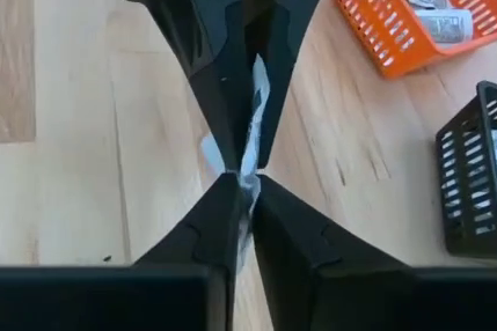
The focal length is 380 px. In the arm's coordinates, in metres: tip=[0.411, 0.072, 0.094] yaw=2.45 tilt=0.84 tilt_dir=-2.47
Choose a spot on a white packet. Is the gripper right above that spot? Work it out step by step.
White packet: pixel (448, 23)
Where the gripper would land: (185, 242)
Error right in the picture: about 0.207 m
Error up in the picture: about 0.175 m
Picture right, in the arm's axes = (cos(yaw), sin(yaw)) = (cos(2.45), sin(2.45)) = (-0.770, 0.638)
Picture up, in the arm's axes = (-sin(yaw), cos(yaw)) = (-0.638, -0.770)
Move = error right * picture right + error up * picture up = 0.207 * (-0.770, 0.638) + 0.175 * (-0.638, -0.770) = (-0.271, -0.003) m
Target = tip + move = (0.411, 0.072) + (-0.271, -0.003) = (0.140, 0.069) m
Distance to move = sqrt((-0.271)^2 + (-0.003)^2) = 0.271 m
Lined up (within 0.02 m)? 0.271 >= 0.02, so no
